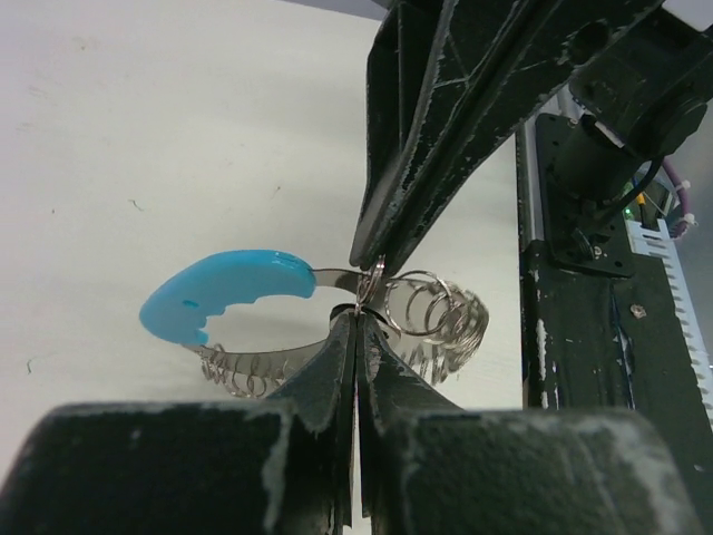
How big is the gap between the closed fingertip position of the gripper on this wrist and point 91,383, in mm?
198

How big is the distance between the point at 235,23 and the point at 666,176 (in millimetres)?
492

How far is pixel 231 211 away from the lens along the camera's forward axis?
343 millimetres

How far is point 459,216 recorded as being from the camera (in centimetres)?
36.9

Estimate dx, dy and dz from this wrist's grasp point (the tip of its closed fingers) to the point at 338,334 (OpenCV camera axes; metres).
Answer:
(-0.005, 0.000, -0.027)

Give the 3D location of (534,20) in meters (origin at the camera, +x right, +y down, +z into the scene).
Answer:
(0.038, -0.054, 0.095)

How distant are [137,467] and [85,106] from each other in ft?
1.505

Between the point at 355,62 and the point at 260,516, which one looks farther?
the point at 355,62

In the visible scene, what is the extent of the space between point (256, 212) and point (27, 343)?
172 millimetres

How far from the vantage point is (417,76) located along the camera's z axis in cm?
12.7

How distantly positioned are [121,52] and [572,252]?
474 mm

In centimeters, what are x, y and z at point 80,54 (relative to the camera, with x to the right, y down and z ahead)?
(-28.4, -21.4, 43.2)

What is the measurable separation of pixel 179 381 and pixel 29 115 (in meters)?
0.293

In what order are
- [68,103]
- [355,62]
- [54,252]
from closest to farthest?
[54,252] → [68,103] → [355,62]

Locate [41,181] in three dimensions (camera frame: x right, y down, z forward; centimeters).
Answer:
(-25.2, -6.7, 33.6)

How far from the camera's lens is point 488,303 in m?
0.323

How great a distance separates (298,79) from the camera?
45.1 centimetres

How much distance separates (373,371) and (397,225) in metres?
0.046

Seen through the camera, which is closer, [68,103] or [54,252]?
[54,252]

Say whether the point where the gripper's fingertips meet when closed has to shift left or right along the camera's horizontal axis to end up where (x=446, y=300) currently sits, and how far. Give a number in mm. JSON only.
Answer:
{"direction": "right", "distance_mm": 32}

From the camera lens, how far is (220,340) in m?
0.281

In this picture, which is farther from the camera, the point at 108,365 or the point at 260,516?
the point at 108,365

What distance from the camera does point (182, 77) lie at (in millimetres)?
431

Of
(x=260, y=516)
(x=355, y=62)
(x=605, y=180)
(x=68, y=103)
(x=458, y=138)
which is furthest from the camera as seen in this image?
(x=355, y=62)

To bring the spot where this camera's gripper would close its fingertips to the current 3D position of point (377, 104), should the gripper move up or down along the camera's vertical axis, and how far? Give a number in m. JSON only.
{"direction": "up", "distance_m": 0.074}

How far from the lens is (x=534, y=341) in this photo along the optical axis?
311 mm

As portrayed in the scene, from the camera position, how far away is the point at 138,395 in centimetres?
25.6
